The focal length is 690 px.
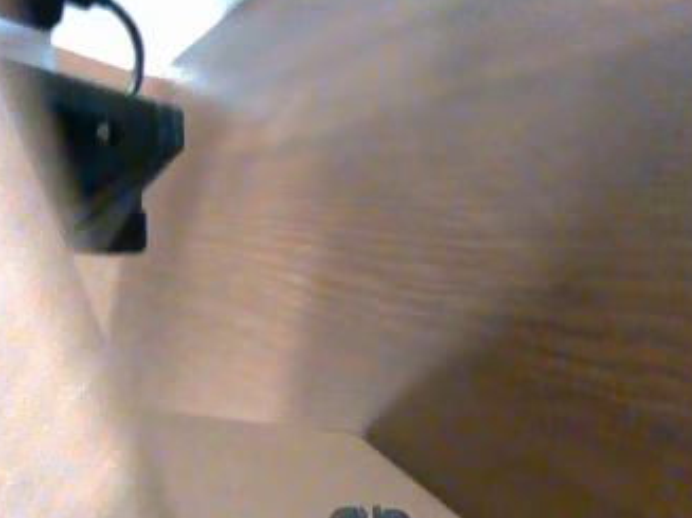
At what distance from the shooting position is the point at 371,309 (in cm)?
31.4

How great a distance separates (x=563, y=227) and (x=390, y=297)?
0.100 metres

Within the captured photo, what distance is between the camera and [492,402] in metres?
0.231

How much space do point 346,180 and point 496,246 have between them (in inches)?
5.30

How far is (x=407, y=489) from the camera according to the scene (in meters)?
0.247

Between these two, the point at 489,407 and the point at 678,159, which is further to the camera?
the point at 489,407

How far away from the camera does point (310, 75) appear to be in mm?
441

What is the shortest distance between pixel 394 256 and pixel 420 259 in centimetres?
2.1

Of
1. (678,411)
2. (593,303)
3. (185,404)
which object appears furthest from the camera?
(185,404)

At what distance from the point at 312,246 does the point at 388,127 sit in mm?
84

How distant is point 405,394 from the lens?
0.275 metres

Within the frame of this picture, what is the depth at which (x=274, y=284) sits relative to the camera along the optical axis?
423 millimetres

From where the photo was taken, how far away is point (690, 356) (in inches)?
6.68

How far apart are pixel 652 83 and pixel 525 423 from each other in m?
0.110

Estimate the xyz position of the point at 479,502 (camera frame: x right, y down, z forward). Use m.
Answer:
(0.045, 0.082, 0.225)

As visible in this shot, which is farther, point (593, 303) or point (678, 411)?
point (593, 303)

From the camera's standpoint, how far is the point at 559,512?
0.195 meters

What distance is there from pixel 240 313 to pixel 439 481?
0.801ft

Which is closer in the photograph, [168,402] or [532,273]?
[532,273]

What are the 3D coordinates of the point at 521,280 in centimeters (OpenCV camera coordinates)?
(6.0, 0.7, 23.1)

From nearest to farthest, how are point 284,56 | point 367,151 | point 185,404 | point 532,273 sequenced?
point 532,273
point 367,151
point 284,56
point 185,404

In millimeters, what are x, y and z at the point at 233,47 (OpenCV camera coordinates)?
(-97, -185, 612)

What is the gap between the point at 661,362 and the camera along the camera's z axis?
177mm
